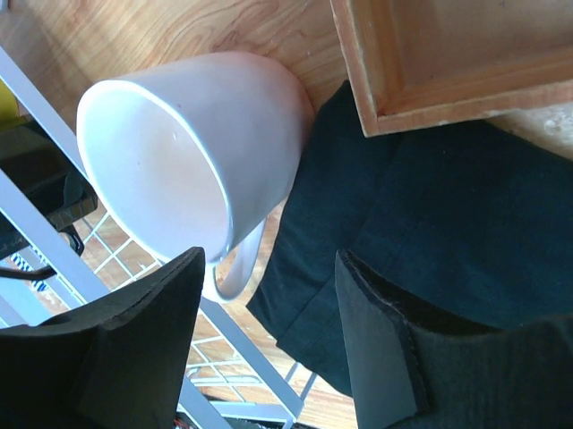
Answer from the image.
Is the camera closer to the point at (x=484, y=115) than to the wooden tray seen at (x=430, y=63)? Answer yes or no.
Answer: yes
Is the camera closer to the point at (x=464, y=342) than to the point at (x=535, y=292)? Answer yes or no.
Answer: yes
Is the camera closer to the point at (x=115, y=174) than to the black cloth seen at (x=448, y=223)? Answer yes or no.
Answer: no
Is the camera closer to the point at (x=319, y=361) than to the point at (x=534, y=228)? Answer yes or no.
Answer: no
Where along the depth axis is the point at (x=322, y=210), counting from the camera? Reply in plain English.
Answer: The camera depth at the point at (x=322, y=210) is 18 cm.
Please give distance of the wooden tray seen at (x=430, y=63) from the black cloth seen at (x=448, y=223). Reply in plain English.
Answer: The black cloth seen at (x=448, y=223) lies at a distance from the wooden tray seen at (x=430, y=63) of about 7 cm.
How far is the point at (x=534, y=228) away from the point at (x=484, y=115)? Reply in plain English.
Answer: The point at (x=534, y=228) and the point at (x=484, y=115) sit about 6 cm from each other.
